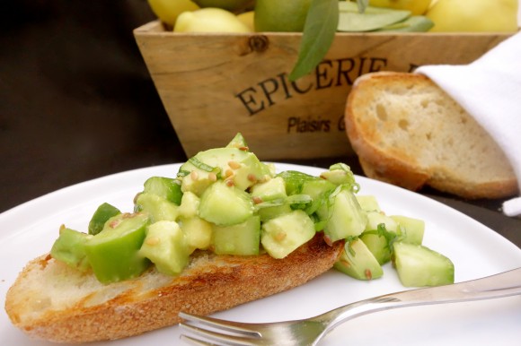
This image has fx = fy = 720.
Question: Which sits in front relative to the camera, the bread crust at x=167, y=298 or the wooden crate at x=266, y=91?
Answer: The bread crust

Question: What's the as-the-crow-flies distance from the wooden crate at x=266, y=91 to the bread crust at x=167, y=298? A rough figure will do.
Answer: 20 centimeters

